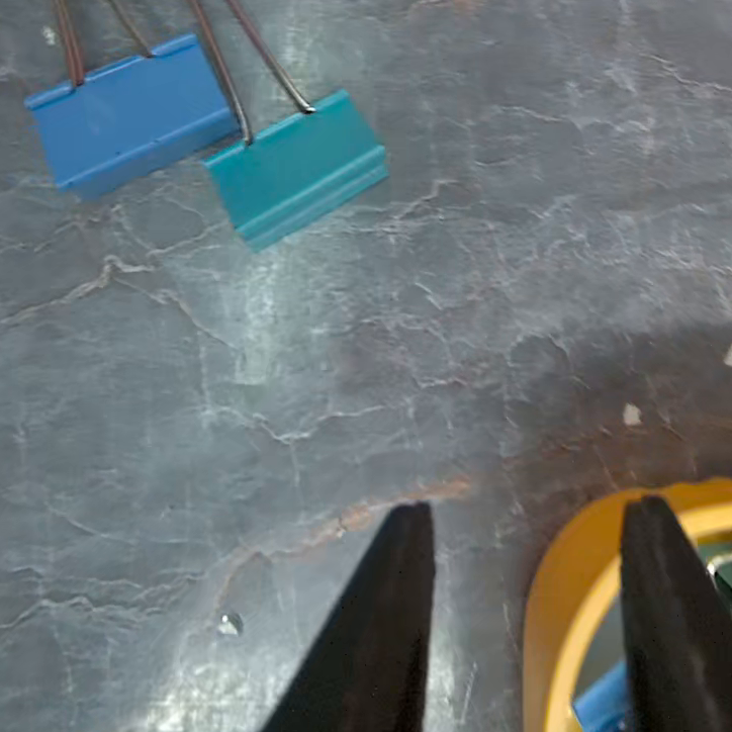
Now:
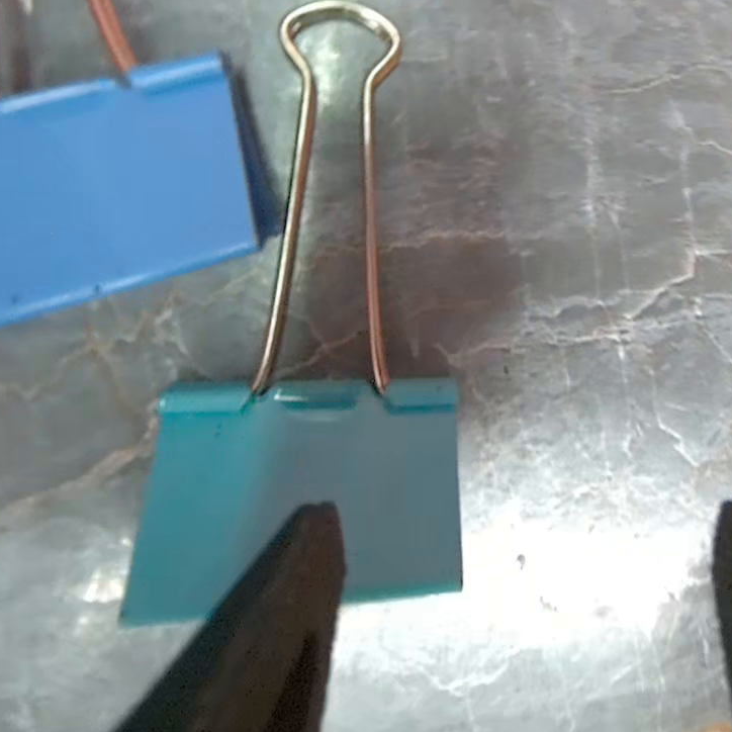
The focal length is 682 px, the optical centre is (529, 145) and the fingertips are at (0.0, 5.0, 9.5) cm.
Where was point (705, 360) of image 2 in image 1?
[445, 245]
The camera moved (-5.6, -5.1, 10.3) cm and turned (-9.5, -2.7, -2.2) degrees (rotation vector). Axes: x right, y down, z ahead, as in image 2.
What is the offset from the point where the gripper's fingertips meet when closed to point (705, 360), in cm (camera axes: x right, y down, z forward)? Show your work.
Same point in image 1: (445, 245)
Lens distortion: small
With the camera's turn undone = (445, 245) rotated by (9.5, 2.7, 2.2) degrees = (477, 128)
Parallax in y = 128 - 360 = -232 px
Pixels from centre = 128 - 145 = -17 px
Depth = (focal length * move down - pixels from centre * move ahead) / parallax = (682 * (-5.1) - (-17) * 10.3) / (-232) = (-3478.2 - (-175.1)) / (-232) = -3303.1 / (-232) = 14.2 cm
Right of the camera ~ 3.7 cm
Down from the camera ~ 4.2 cm
Offset = (right, down, depth) - fingertips = (3.7, 4.2, 14.2) - (0.0, 5.0, 9.5) = (3.7, -0.8, 4.7) cm
Between the fingers? no
